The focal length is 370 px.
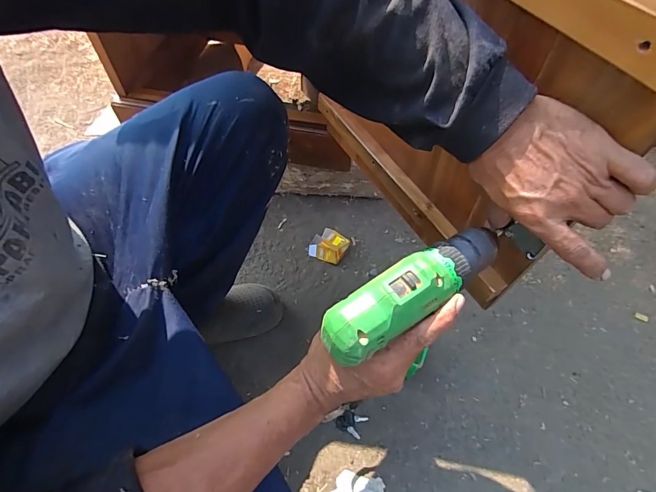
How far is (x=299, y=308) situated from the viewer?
0.733 meters

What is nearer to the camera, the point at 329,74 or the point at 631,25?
the point at 631,25

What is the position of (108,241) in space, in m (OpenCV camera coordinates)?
(-0.256, -0.005, 0.435)

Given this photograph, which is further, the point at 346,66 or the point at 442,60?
the point at 346,66

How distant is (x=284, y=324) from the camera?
716 millimetres

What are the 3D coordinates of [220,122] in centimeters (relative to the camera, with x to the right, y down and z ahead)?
(-12.1, -13.9, 41.9)

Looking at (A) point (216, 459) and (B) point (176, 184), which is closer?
(A) point (216, 459)

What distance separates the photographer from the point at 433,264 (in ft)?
0.998

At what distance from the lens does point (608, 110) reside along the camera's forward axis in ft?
0.862

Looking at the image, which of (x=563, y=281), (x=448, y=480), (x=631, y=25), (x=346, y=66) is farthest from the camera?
(x=563, y=281)

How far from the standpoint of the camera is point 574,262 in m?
0.288

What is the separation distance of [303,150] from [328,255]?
22.0cm

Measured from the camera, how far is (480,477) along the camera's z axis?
57.1 cm

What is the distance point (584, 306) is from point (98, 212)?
84.8 centimetres

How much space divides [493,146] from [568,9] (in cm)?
9.2

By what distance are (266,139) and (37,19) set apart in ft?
0.739

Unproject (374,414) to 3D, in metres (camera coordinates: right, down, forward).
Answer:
(0.076, 0.277, 0.614)

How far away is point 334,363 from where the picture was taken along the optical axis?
1.064 ft

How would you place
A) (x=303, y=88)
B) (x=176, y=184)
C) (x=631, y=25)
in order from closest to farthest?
1. (x=631, y=25)
2. (x=176, y=184)
3. (x=303, y=88)

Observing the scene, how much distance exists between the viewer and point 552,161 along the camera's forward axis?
268mm

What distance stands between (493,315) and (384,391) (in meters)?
0.477

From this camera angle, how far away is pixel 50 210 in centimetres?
29.4

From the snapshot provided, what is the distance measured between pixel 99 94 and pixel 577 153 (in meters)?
1.343
